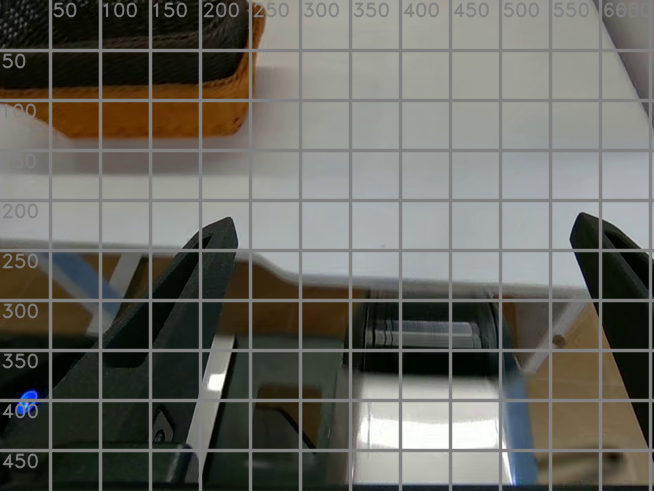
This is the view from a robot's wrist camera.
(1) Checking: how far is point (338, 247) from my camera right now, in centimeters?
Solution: 44.8
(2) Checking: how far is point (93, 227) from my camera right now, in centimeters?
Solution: 49.7
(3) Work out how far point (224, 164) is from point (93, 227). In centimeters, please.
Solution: 15.8
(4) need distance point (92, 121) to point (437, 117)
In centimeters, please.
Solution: 42.1
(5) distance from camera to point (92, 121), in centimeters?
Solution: 54.6
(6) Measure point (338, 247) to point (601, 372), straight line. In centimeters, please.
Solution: 103.8
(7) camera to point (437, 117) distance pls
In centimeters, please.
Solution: 56.0
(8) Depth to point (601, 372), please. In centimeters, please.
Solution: 111.3
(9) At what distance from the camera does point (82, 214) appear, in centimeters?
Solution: 51.1
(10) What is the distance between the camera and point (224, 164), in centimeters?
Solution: 54.4
